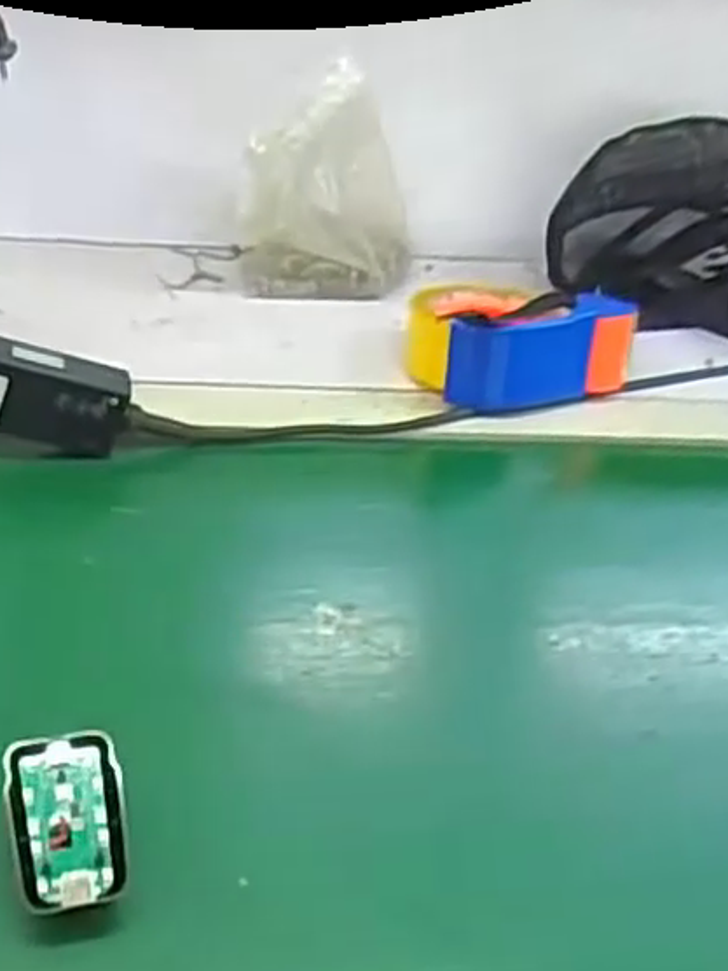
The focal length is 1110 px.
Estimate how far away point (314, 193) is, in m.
0.819
